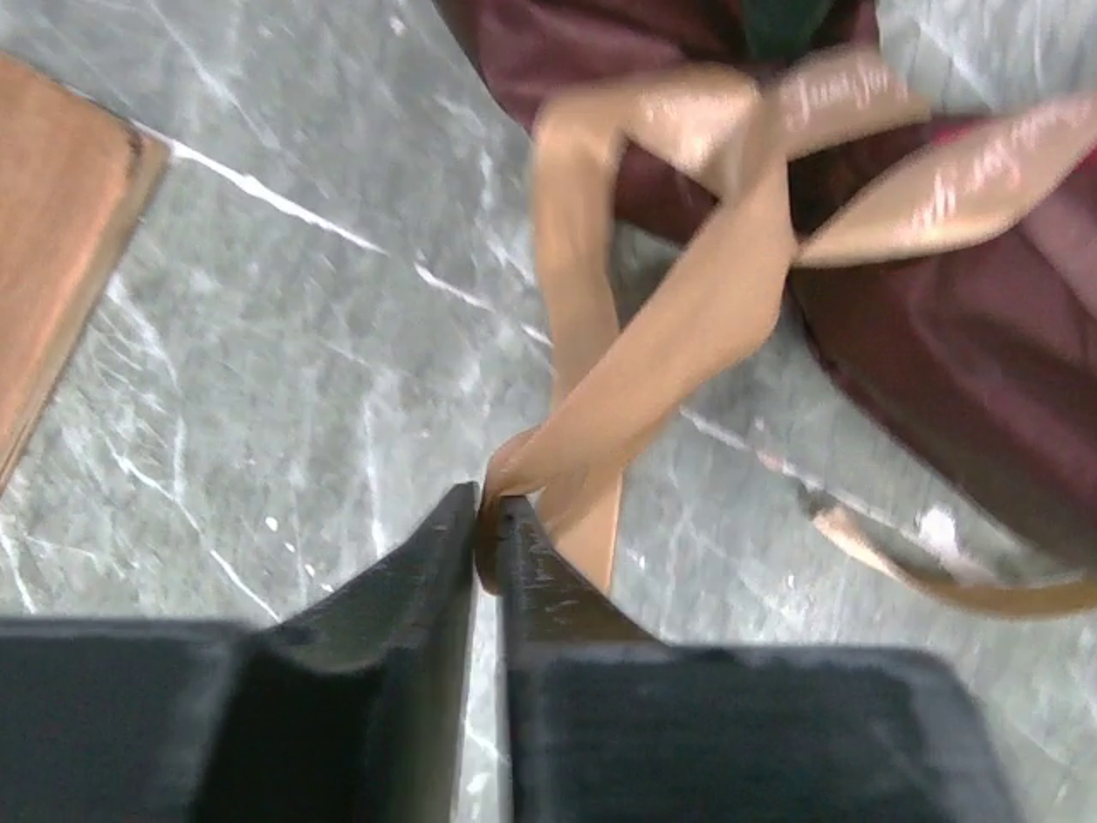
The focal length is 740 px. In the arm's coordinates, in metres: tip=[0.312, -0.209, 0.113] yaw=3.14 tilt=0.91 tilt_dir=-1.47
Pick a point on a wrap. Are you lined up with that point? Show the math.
Wrap: at (1029, 360)
Spot straight below the gripper: (539, 472)
Offset right in the picture ≈ 0.116 m
Offset up in the picture ≈ 0.031 m
Picture right, in the arm's axes = (cos(yaw), sin(yaw)) = (cos(3.14), sin(3.14)) = (-1.000, 0.002)
Picture up, in the arm's axes = (-sin(yaw), cos(yaw)) = (-0.002, -1.000)
Move = offset right · picture right + offset up · picture up = 0.116 · (-1.000, 0.002) + 0.031 · (-0.002, -1.000) = (-0.116, -0.031) m
New position = tip + move = (0.312, -0.209) + (-0.116, -0.031) = (0.196, -0.240) m
Length of the move = √((-0.116)² + (-0.031)²) = 0.120 m
Lined up (within 0.02 m)? 0.120 ≥ 0.02, so no
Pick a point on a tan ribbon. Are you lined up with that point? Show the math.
Tan ribbon: at (686, 300)
Spot straight below the gripper: (539, 472)
Offset right in the picture ≈ 0.040 m
Offset up in the picture ≈ 0.043 m
Picture right, in the arm's axes = (cos(yaw), sin(yaw)) = (cos(3.14), sin(3.14)) = (-1.000, 0.002)
Picture up, in the arm's axes = (-sin(yaw), cos(yaw)) = (-0.002, -1.000)
Move = offset right · picture right + offset up · picture up = 0.040 · (-1.000, 0.002) + 0.043 · (-0.002, -1.000) = (-0.040, -0.043) m
New position = tip + move = (0.312, -0.209) + (-0.040, -0.043) = (0.272, -0.252) m
Length of the move = √((-0.040)² + (-0.043)²) = 0.059 m
Lined up (within 0.02 m)? 0.059 ≥ 0.02, so no
